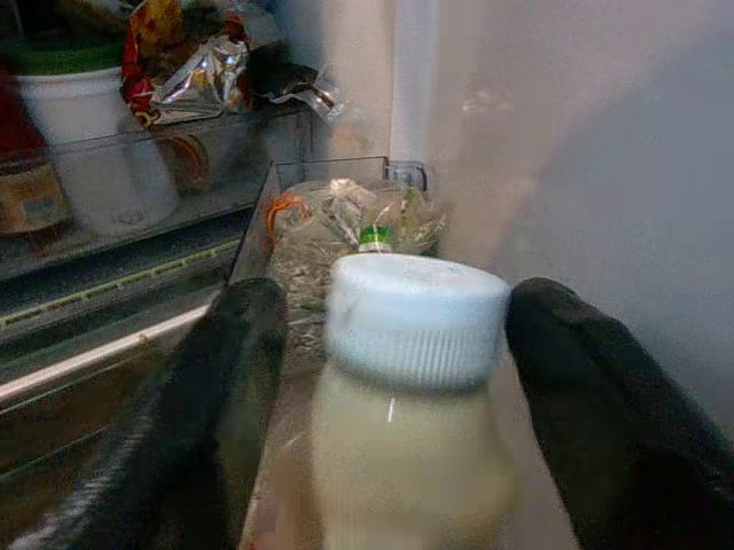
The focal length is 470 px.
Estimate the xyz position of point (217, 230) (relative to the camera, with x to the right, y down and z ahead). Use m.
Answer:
(-0.158, -0.042, 0.489)

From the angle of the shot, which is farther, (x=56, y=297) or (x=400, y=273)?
(x=56, y=297)

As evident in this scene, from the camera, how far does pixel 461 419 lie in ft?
0.267

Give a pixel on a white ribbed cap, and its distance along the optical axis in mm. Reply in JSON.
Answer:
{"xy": [412, 332], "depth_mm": 82}

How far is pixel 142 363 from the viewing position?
376 millimetres

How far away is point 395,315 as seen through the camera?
8.2 cm

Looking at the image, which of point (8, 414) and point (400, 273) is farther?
point (8, 414)

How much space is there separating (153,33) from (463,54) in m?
0.281

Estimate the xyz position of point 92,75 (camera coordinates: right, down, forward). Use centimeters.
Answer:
(-22.8, -16.3, 38.0)

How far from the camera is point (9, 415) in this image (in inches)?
12.86

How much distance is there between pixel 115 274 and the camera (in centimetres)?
42.9

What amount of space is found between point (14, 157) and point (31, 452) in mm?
235

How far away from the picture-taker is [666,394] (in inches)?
2.47

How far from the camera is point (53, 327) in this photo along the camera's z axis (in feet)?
1.253

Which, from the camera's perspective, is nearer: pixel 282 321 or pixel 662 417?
pixel 662 417

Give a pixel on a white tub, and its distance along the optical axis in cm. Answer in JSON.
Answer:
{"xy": [98, 154], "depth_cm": 40.5}

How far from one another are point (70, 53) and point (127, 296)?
0.678 ft

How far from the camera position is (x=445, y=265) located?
10.2 centimetres

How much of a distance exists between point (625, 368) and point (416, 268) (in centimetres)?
4.2
